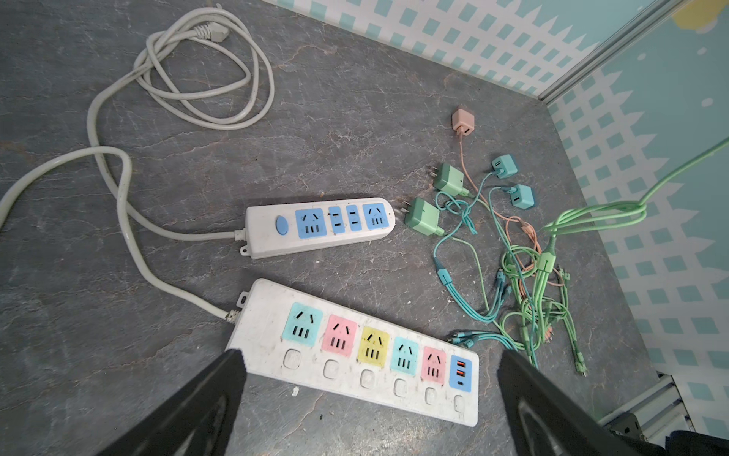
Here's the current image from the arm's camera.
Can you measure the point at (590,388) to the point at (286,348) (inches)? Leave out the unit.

21.3

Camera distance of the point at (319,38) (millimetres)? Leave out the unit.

456

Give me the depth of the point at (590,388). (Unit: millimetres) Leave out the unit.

454

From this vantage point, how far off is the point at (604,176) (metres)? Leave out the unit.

0.682

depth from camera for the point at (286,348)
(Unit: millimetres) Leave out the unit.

253

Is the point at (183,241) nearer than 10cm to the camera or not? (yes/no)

no

